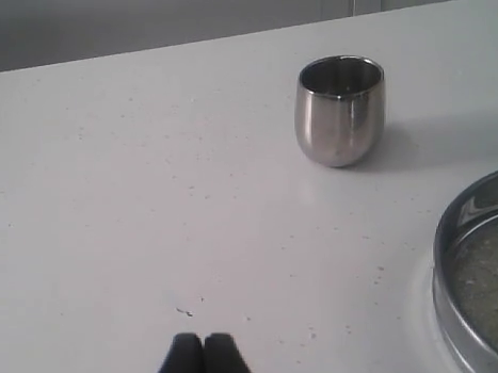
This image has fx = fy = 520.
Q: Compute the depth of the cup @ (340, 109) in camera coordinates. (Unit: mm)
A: It's 420 millimetres away.
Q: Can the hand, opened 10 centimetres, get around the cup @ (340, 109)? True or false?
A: True.
